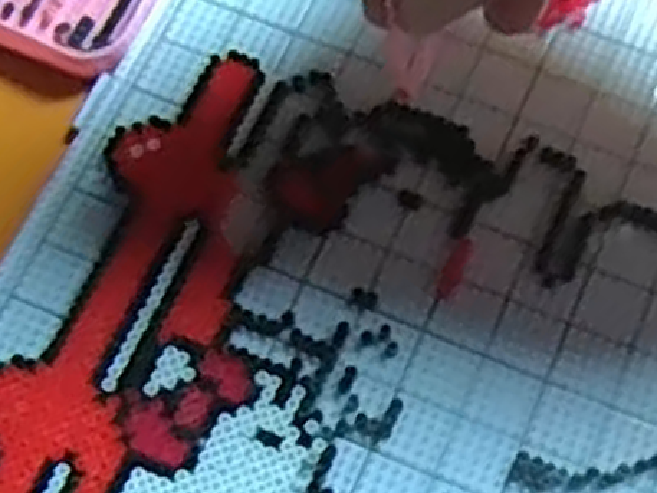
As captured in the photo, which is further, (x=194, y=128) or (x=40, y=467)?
(x=194, y=128)

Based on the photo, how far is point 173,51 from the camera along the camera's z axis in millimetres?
263

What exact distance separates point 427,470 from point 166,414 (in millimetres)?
53

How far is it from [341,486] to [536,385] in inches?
1.76

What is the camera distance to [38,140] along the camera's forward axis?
0.261m

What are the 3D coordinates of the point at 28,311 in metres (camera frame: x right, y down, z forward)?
(-0.061, 0.013, 0.238)

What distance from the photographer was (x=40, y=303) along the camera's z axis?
0.238m

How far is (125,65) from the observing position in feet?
0.864

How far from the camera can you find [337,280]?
0.239 metres

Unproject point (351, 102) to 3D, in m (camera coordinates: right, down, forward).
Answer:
(0.005, -0.031, 0.254)

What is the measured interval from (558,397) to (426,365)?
2.8 centimetres

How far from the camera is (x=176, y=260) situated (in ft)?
0.789

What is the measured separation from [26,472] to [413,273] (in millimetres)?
87

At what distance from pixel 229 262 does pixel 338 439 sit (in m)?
0.044

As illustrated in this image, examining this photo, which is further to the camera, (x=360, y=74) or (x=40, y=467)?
(x=360, y=74)

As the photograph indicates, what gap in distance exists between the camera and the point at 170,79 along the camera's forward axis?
0.260 meters

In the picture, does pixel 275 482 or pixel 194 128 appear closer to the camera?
pixel 275 482

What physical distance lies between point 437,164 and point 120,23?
0.267 feet

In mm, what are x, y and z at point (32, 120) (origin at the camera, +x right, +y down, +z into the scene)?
(-66, -28, 263)

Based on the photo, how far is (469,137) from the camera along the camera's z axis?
0.822 ft

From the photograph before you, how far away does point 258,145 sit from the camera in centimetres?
25.0
